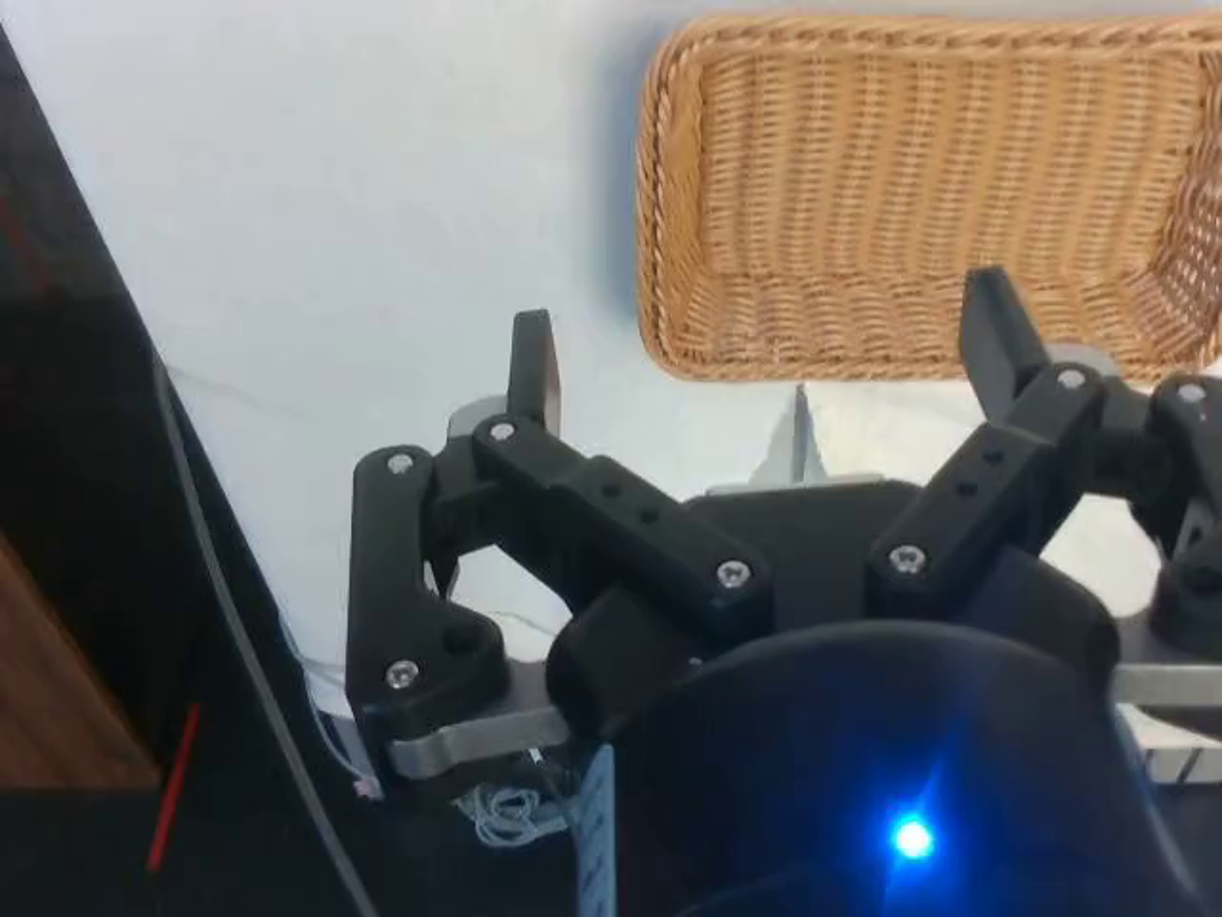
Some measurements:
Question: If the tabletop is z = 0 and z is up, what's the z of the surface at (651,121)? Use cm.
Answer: Around 5.4 cm.

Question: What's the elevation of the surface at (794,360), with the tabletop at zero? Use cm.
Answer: Around 4.9 cm.

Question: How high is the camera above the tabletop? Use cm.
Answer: Around 49.6 cm.

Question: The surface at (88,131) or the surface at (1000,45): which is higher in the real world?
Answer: The surface at (1000,45).

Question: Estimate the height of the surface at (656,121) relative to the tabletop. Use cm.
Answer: Around 5.4 cm.

